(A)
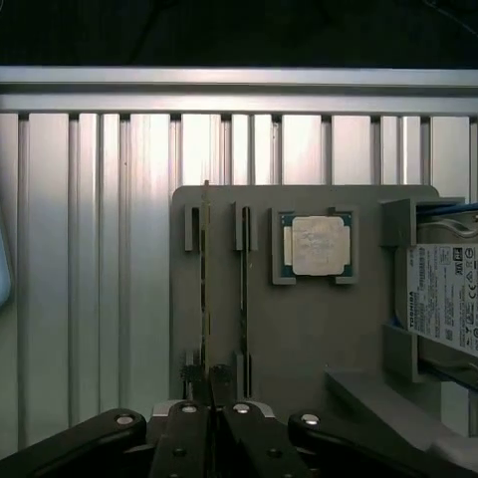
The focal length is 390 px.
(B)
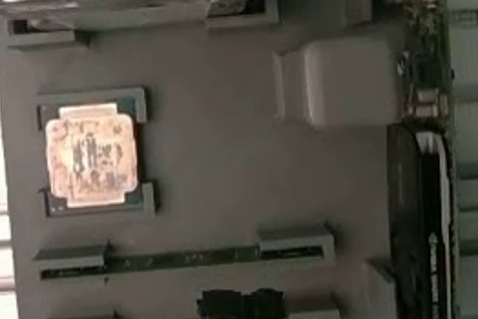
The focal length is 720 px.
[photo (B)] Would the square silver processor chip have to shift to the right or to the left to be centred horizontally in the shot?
right
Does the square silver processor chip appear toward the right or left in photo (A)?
right
